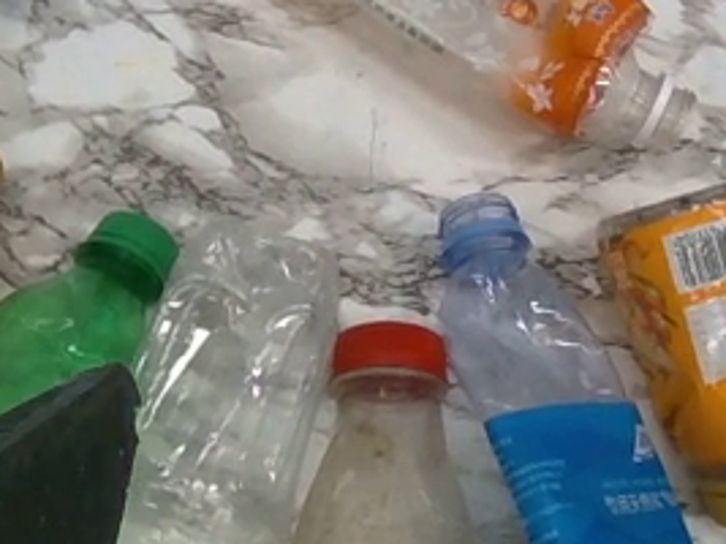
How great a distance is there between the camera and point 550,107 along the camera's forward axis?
0.39m

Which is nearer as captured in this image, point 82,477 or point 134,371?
point 82,477

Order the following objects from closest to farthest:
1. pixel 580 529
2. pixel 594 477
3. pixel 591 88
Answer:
pixel 580 529 → pixel 594 477 → pixel 591 88

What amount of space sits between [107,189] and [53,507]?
0.931 ft

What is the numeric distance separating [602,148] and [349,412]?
0.17 m

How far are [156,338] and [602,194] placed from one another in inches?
7.85

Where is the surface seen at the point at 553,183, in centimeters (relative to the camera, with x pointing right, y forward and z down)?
(7.7, 42.5, -3.6)

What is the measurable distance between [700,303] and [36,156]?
24.1cm

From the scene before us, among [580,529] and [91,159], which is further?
[91,159]

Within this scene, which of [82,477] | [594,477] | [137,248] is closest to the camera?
[82,477]

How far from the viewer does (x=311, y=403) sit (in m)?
0.33

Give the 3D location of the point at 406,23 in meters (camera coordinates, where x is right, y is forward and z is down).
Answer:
(0.017, 0.400, -0.093)

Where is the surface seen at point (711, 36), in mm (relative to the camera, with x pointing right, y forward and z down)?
(157, 464, -106)

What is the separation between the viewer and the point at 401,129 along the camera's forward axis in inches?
16.74

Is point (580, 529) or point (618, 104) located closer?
point (580, 529)

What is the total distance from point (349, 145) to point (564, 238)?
92 mm

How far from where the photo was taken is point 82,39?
0.42 m

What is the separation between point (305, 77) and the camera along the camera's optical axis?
1.403 ft

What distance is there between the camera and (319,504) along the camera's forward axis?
1.086ft

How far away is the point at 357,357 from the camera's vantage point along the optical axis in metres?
0.35

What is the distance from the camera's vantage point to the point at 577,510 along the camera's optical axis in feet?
1.02

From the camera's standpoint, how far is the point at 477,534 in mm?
370

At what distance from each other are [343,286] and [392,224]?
3.2 centimetres
